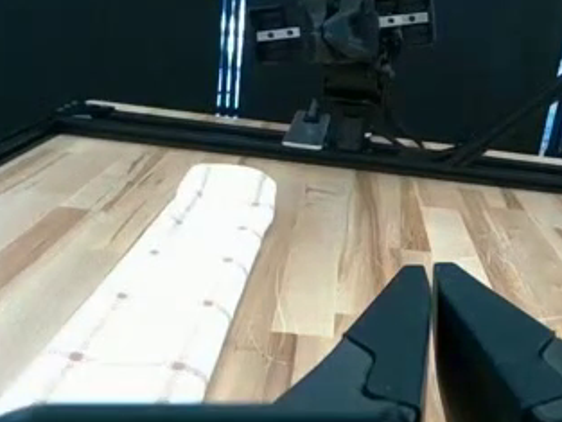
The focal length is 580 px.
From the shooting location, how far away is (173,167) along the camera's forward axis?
2.275 feet

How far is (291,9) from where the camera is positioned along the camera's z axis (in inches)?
22.93

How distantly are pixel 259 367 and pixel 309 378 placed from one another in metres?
0.313

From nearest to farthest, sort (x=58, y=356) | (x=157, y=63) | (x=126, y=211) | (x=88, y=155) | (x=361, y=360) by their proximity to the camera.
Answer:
(x=361, y=360) → (x=58, y=356) → (x=126, y=211) → (x=88, y=155) → (x=157, y=63)

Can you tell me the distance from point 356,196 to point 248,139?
0.210 m

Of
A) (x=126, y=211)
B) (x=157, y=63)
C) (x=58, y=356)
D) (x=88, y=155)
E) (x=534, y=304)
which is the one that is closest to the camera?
(x=58, y=356)

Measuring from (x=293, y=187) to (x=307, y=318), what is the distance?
10.81 inches

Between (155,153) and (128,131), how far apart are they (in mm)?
87

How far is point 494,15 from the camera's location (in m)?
1.061

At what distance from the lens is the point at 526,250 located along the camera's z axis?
0.566m

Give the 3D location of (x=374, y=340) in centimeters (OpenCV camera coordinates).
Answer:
(1.2, 1.6, 7.3)

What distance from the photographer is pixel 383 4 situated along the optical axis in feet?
1.838

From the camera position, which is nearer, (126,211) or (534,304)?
(534,304)

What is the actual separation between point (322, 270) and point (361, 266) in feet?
0.121

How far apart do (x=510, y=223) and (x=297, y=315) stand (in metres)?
0.321

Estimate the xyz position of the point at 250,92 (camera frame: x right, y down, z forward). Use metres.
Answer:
(-0.059, -0.246, 1.229)

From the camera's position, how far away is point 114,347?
0.379m

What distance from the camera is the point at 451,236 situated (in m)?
0.578

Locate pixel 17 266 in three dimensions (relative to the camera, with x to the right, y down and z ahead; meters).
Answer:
(-0.190, 0.040, 0.466)

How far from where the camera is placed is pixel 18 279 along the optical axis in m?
0.451

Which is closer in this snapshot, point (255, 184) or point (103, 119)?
point (255, 184)

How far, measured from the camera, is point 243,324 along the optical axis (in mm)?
412

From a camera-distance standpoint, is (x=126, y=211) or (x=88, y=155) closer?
(x=126, y=211)
